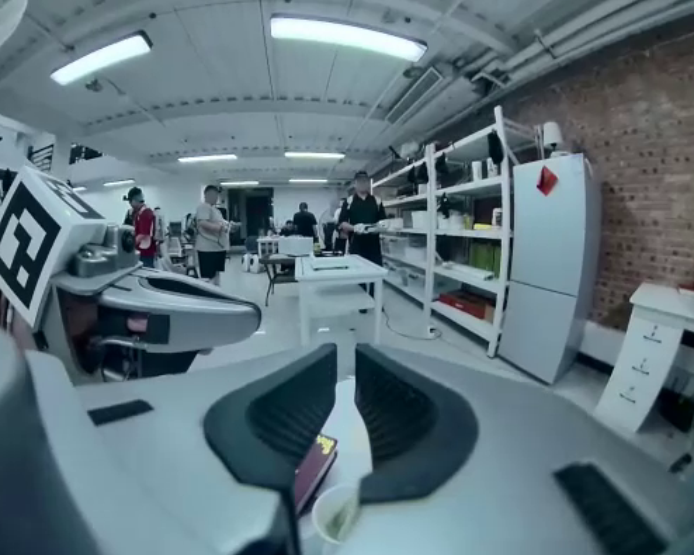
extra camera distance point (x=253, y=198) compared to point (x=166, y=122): 2.83 m.
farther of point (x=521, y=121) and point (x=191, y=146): Point (x=191, y=146).
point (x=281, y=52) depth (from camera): 1.35 m.
